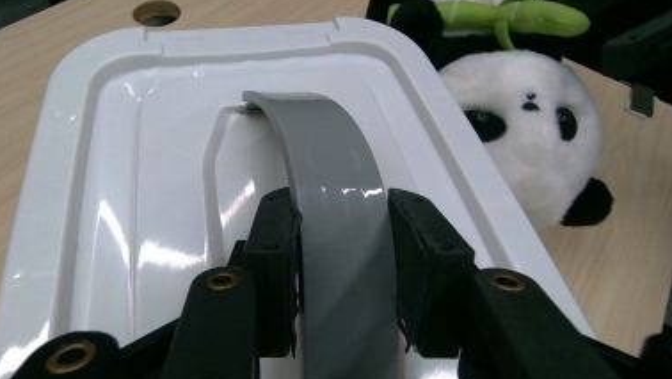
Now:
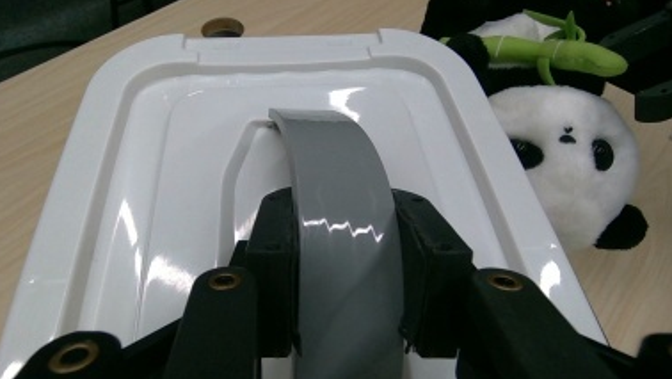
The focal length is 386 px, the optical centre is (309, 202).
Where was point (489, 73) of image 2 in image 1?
[445, 41]
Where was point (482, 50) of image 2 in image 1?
[436, 15]
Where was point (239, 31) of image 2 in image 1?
[175, 14]
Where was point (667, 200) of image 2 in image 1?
[627, 172]
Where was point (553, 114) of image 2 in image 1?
[514, 80]
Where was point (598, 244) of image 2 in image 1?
[564, 221]
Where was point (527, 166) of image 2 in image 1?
[488, 138]
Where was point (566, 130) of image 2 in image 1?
[528, 97]
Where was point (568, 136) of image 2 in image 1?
[531, 103]
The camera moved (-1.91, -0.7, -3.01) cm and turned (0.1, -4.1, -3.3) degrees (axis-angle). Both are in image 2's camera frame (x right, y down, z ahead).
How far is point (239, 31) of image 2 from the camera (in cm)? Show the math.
Same point in image 1: (175, 14)
Lens distortion: small
Corrected for the turn = (175, 14) rotated by (-0.1, 4.1, 3.3) degrees = (216, 12)
Shift in x = 216 - 239 = -23 px
Pixels from centre = 216 - 309 = -93 px
Depth = (focal length · move right - pixels from centre · move ahead) / shift = (386 · (-1.91) - (-93) · (-3.01)) / (-23) = (-737.26 - 279.93) / (-23) = -1017.19 / (-23) = 44.2 cm
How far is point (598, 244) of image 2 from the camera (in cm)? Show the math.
Same point in image 1: (564, 221)
Lens distortion: small
Corrected for the turn = (564, 221) rotated by (-0.1, 4.1, 3.3) degrees = (604, 239)
Shift in x = 604 - 598 = 6 px, too small to triangulate
Depth ≈ 26.8 cm
